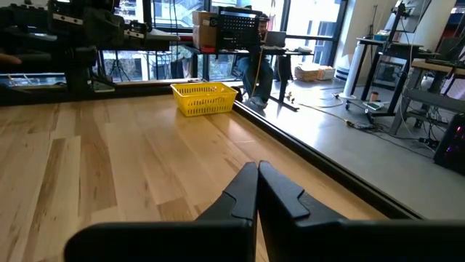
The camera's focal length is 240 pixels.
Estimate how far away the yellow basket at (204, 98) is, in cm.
61.0
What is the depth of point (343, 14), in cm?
496.8
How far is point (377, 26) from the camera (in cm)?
537.5
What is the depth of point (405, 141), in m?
2.66
